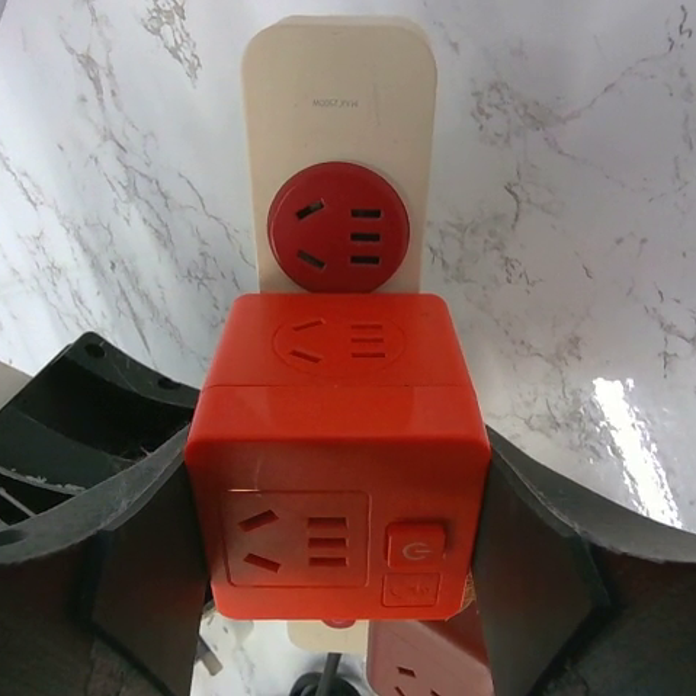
Let's figure out how wide the brighter red socket block at (339,446) is. (in inches) Answer: 2.3
How far is the brighter red socket block at (339,446) from me, looking through this camera? (in inches) Answer: 4.2
